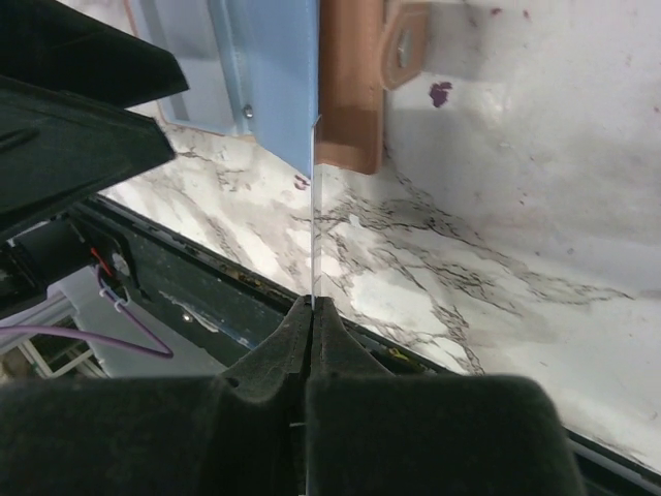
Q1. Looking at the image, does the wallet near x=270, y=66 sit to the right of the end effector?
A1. No

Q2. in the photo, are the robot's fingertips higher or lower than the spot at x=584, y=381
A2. Higher

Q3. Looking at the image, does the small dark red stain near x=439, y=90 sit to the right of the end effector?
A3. Yes

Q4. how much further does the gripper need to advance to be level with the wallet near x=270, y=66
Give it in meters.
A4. 0.083

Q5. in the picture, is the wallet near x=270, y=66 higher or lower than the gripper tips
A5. Higher

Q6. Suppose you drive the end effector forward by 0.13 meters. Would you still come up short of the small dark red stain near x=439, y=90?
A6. No

